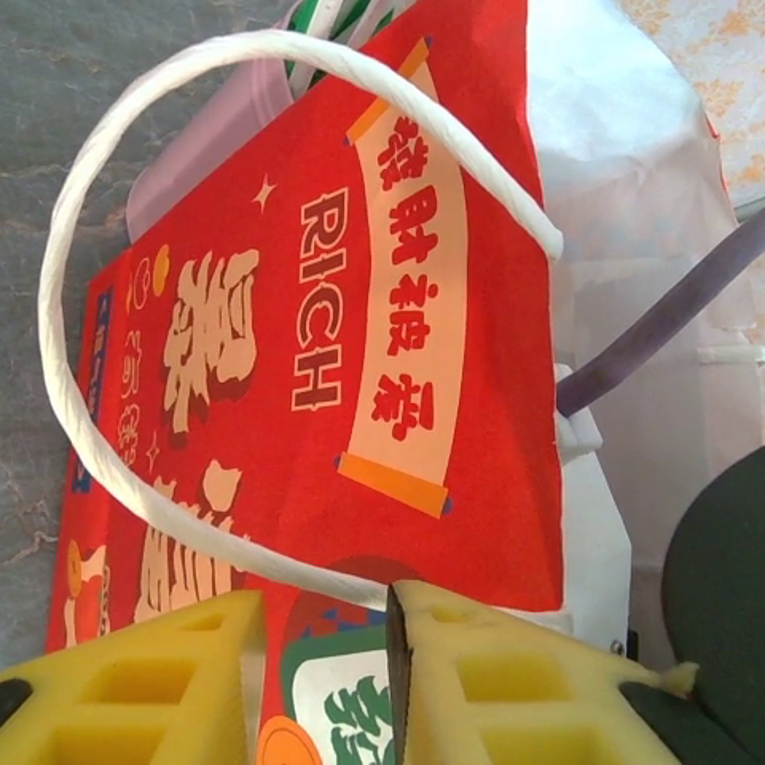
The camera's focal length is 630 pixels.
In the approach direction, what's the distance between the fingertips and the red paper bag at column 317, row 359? 3.4 inches
